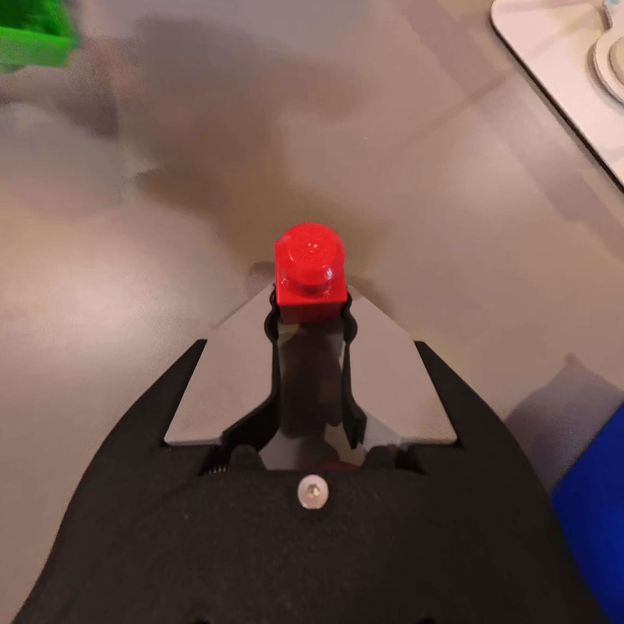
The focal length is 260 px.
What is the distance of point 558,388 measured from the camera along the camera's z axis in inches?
6.25

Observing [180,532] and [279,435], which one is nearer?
[180,532]

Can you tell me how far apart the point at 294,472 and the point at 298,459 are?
9.7 cm

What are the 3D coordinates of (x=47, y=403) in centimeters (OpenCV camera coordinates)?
(-13.4, 4.6, 13.3)

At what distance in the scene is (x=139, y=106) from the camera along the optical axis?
0.173m

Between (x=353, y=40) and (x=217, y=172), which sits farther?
(x=353, y=40)

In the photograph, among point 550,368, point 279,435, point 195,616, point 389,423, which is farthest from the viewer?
point 550,368

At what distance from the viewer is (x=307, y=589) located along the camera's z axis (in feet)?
0.127

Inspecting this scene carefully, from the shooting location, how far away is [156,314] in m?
0.147

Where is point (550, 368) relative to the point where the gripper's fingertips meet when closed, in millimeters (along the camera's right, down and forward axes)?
(147, 49, 8)

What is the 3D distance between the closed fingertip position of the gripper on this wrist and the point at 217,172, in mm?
98

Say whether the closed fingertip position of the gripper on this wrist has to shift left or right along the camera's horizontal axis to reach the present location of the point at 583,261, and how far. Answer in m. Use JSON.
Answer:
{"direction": "right", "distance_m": 0.185}

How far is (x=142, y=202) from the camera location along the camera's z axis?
160mm

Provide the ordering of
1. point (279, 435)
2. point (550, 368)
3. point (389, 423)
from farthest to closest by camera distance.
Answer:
point (550, 368) > point (279, 435) > point (389, 423)

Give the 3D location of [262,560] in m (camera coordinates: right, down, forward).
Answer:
(-0.008, 0.039, 0.041)

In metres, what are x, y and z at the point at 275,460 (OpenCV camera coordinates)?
(-0.019, 0.077, 0.137)

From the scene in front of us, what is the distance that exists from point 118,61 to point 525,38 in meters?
0.310

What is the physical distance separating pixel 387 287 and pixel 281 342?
0.073m

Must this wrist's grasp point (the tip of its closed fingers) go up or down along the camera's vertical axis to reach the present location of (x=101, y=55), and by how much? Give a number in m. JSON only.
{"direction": "up", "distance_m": 0.160}

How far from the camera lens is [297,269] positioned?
3.85 inches

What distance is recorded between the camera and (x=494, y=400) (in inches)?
6.06

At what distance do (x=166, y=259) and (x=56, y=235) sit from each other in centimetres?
6.3

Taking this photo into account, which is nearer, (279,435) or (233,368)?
(233,368)

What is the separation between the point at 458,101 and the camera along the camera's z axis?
0.197 meters

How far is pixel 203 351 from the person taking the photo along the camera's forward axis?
88 mm

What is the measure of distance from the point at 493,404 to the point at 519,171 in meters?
0.165

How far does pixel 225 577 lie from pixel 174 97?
243 mm
